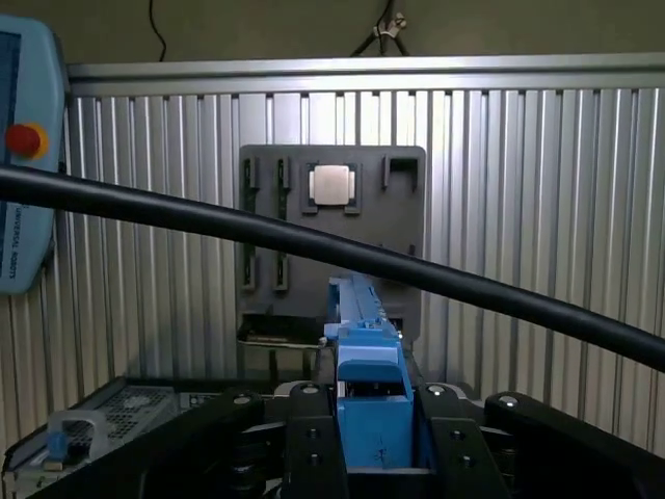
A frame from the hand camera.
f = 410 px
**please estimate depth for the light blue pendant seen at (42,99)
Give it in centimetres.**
The light blue pendant seen at (42,99) sits about 42 cm away.

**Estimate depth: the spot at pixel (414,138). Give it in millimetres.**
It's 456 mm away.

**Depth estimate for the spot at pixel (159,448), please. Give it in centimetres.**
It's 8 cm away.

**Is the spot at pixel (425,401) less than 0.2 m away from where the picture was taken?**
yes

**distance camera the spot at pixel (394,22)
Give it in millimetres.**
Roughly 875 mm.

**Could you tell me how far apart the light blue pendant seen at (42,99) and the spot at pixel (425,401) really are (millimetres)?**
Estimated: 499 mm.

